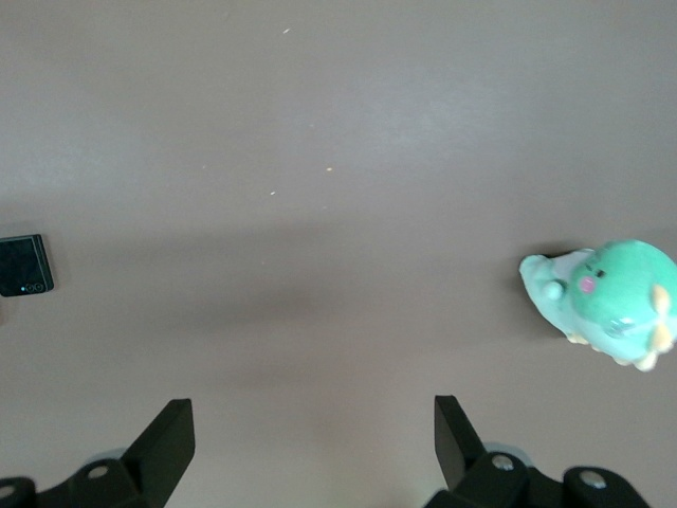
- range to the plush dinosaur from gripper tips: 14.4 inches
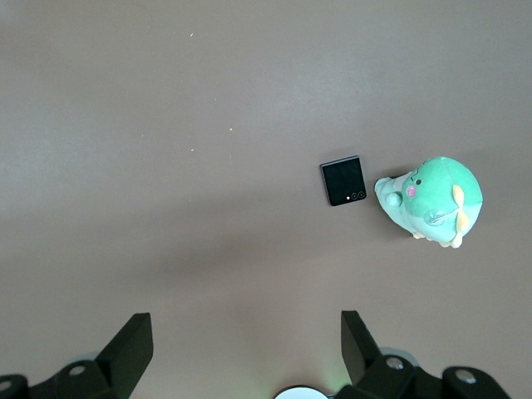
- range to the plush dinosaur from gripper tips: 14.8 inches
